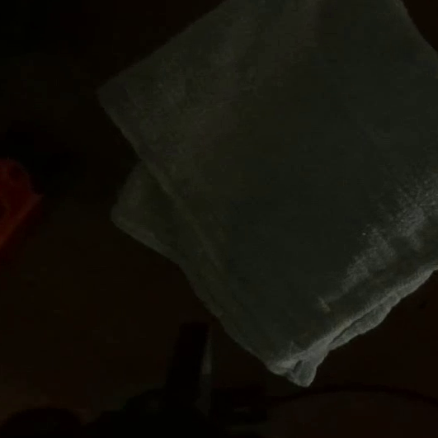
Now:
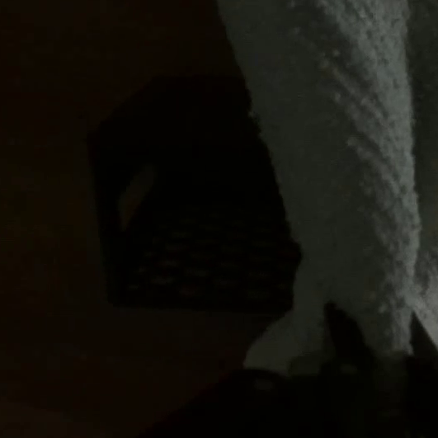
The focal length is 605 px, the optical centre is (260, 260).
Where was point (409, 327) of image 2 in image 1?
on the gripper
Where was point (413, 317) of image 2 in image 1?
on the gripper
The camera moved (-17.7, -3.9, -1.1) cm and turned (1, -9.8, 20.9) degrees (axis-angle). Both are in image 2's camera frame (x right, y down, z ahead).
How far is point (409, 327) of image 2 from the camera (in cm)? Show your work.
Match in image 1: it moves with the camera, so can't triangulate
Depth: about 14.9 cm
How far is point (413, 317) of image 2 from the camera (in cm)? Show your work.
Match in image 1: it moves with the camera, so can't triangulate
Depth: about 15.6 cm
